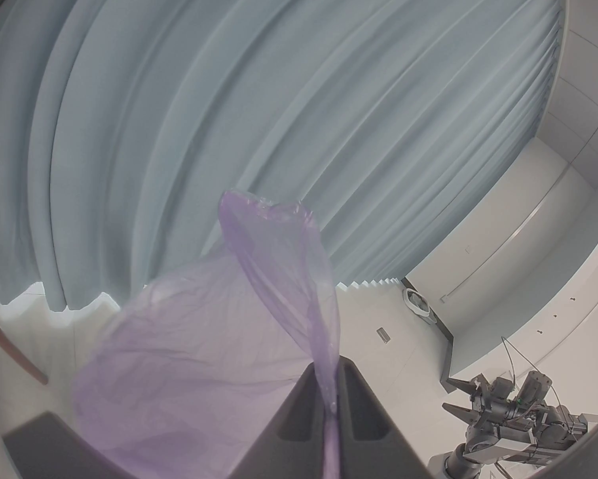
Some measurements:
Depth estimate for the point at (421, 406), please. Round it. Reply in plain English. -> The point at (421, 406) sits 89 centimeters from the camera.
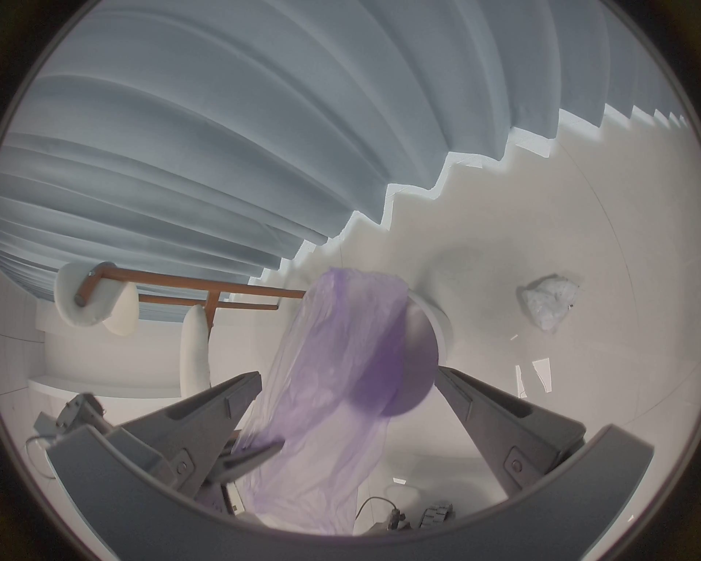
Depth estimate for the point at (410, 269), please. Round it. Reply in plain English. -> The point at (410, 269) sits 52 centimeters from the camera.
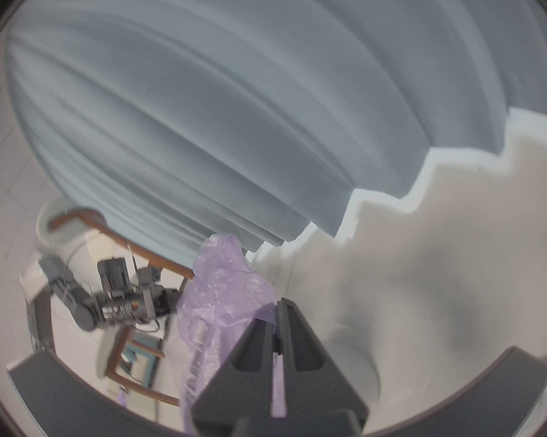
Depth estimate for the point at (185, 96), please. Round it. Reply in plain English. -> The point at (185, 96) sits 27 centimeters from the camera.
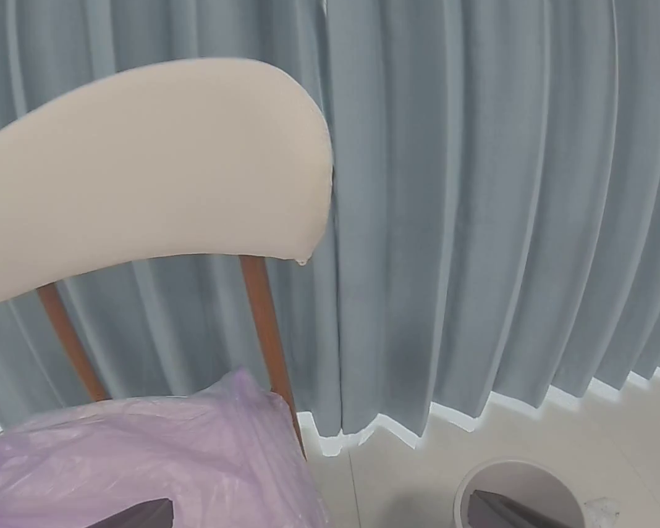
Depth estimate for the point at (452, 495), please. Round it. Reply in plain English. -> The point at (452, 495) sits 59 centimeters from the camera.
